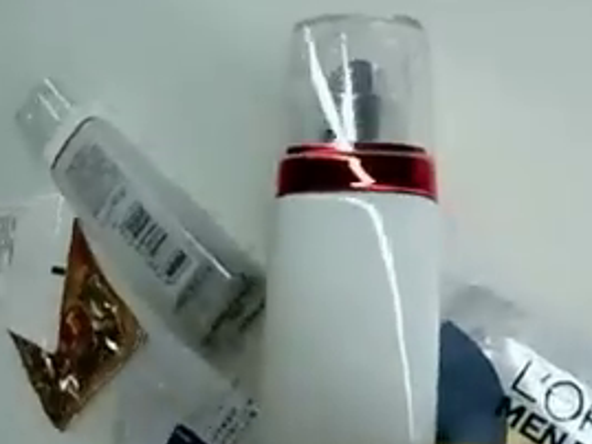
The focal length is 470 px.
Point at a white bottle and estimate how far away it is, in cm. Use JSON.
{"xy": [346, 434], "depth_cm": 8.7}
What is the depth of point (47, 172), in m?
0.164
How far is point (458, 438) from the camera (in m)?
0.117
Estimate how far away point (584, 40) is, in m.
0.126
